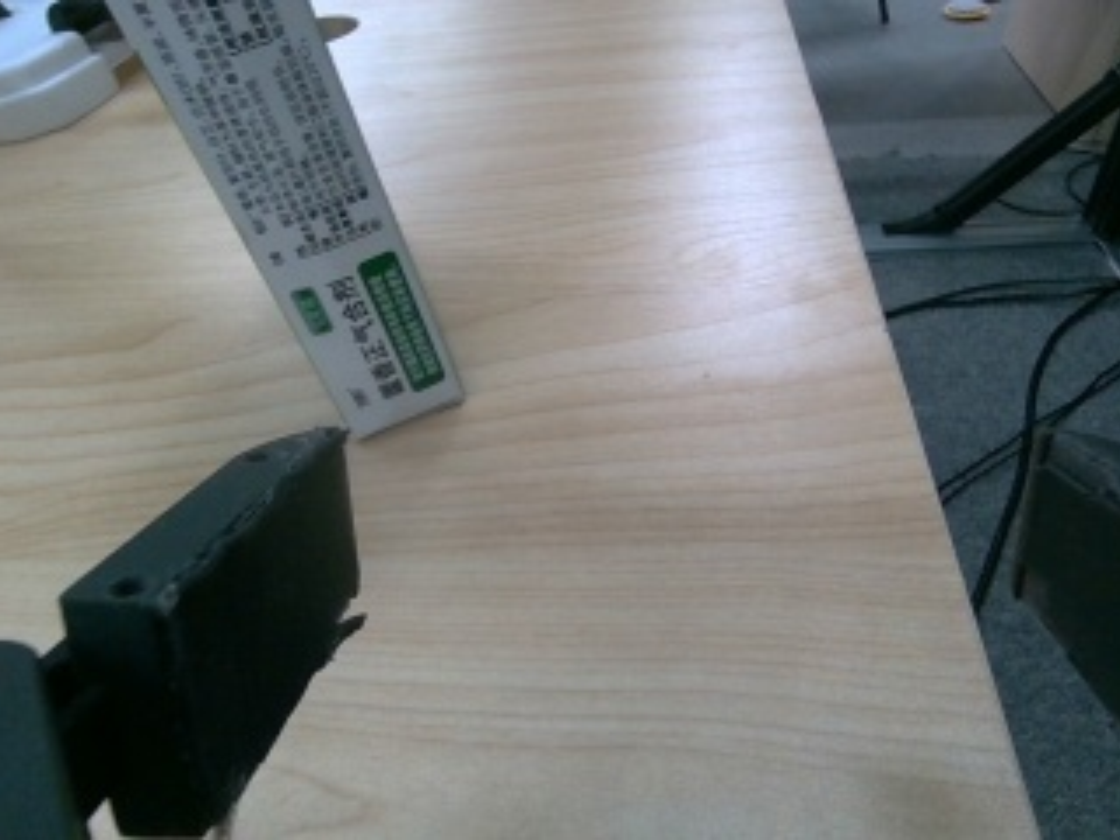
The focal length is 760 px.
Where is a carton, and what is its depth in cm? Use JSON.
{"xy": [295, 194], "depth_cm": 13.9}
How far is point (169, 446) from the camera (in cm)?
18.5
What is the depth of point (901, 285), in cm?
123.5
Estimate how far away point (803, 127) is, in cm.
27.2
